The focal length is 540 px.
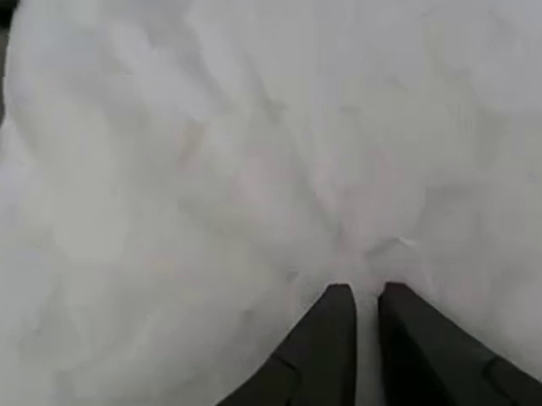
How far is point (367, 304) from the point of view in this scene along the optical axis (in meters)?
0.096

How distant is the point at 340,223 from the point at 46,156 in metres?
0.082

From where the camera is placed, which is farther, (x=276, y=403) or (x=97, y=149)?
(x=97, y=149)

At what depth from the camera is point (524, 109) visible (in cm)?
13.2

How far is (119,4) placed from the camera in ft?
0.553

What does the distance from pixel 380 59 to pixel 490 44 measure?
29 mm

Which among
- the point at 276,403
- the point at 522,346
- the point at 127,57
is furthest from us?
the point at 127,57

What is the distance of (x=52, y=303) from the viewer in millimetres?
137

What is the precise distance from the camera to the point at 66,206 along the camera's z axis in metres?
0.146

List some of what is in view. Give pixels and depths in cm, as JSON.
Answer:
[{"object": "white garment", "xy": [360, 258], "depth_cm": 12.7}]

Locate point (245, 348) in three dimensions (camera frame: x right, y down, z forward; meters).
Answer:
(-0.006, 0.034, 0.125)

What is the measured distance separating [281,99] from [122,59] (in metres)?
0.048

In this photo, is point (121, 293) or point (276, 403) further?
point (121, 293)

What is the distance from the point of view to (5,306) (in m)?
0.140

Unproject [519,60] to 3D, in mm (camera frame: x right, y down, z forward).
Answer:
(65, -37, 137)

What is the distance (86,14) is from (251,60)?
56mm

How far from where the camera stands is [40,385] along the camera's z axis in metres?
0.131

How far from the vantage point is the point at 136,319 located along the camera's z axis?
0.432 ft
